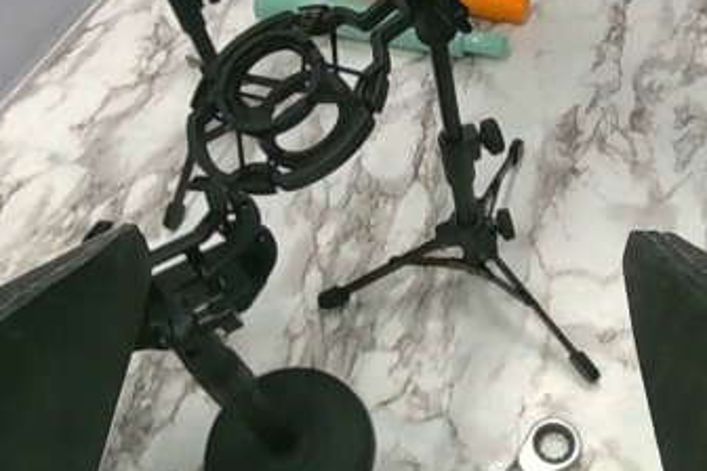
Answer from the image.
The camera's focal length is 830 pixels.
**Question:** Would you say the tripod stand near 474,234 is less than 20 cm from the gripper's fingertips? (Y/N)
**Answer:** N.

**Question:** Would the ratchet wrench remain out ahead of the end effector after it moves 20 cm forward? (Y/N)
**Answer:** N.

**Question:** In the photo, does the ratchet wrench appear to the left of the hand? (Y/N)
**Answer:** N.

